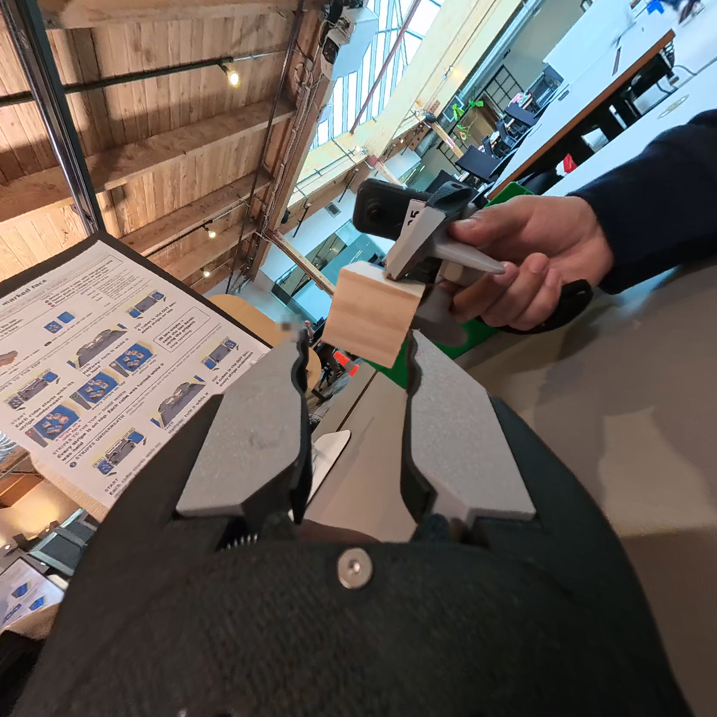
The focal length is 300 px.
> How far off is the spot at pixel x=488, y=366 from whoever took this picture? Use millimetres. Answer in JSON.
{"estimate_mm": 335}
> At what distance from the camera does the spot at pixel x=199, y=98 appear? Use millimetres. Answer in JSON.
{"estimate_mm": 3210}
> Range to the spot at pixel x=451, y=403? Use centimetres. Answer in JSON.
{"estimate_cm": 8.9}
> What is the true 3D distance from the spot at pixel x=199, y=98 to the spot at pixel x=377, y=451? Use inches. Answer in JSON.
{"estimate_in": 173.0}
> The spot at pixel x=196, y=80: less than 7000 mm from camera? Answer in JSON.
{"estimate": true}
